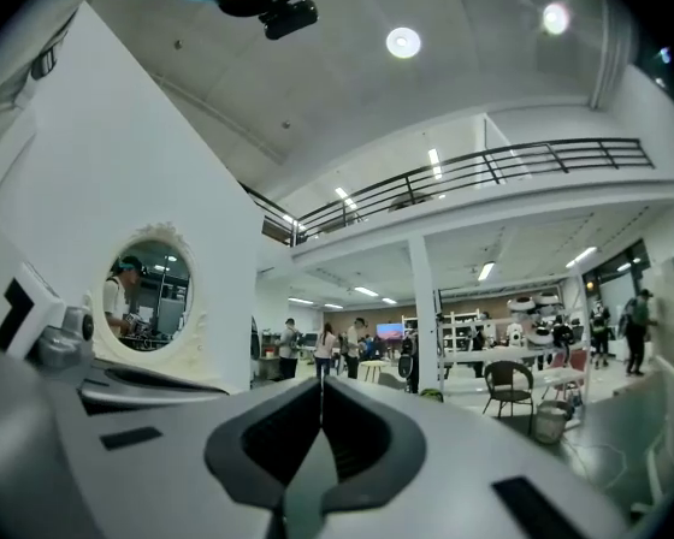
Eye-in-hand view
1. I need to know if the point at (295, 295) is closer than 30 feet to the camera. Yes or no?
yes
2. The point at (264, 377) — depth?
approx. 11.4 feet
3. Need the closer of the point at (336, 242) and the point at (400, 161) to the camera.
the point at (336, 242)
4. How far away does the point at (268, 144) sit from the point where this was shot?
approx. 13.2 feet
